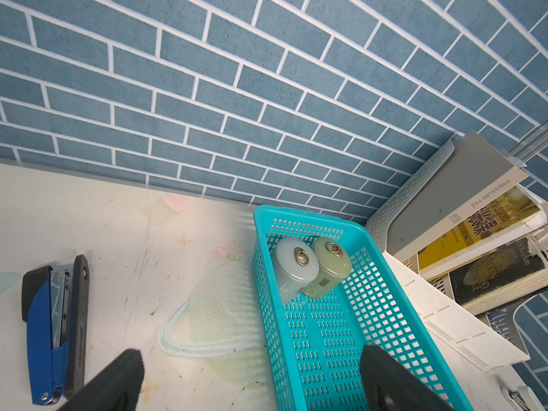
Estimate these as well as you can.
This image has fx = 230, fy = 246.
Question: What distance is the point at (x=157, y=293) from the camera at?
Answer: 326 mm.

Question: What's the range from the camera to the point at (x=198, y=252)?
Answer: 405 mm.

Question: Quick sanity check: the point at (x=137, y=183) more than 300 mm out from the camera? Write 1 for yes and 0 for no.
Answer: 1

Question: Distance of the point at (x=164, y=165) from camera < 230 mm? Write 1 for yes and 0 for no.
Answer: 0

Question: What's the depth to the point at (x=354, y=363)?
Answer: 395 mm.

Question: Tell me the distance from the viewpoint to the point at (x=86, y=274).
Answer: 285 mm.

